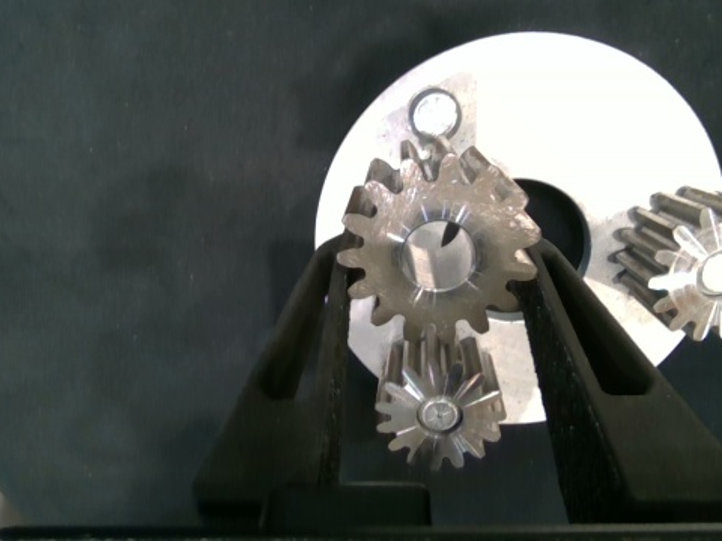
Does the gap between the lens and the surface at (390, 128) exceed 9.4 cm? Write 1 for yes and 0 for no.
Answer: 1
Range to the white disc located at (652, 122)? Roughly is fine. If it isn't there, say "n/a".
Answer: About 15 cm
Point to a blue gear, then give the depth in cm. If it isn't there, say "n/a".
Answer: n/a
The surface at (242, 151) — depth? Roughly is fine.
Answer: About 17 cm
